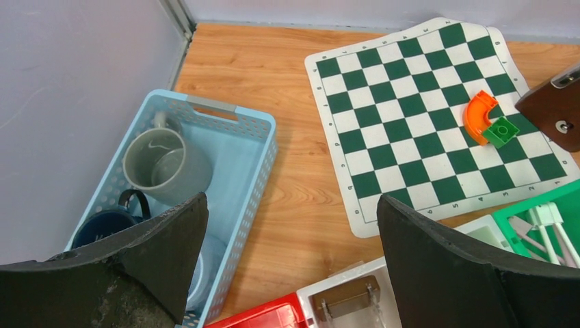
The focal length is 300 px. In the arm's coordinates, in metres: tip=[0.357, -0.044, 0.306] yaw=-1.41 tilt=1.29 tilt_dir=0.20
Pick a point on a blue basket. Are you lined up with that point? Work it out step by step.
Blue basket: at (238, 145)
Spot straight below the gripper: (317, 259)
Offset right in the picture ~ -0.126 m
Offset up in the picture ~ 0.178 m
Picture right, in the arm's axes = (cos(yaw), sin(yaw)) = (cos(-1.41), sin(-1.41)) = (0.160, -0.987)
Picture up, in the arm's axes = (-sin(yaw), cos(yaw)) = (0.987, 0.160)
Move = offset right * picture right + offset up * picture up = -0.126 * (0.160, -0.987) + 0.178 * (0.987, 0.160) = (0.156, 0.153) m
Target = tip + move = (0.357, -0.044) + (0.156, 0.153) = (0.513, 0.109) m
Distance to move = sqrt(0.156**2 + 0.153**2) = 0.219 m
Lined up (within 0.02 m)? 0.219 >= 0.02, so no
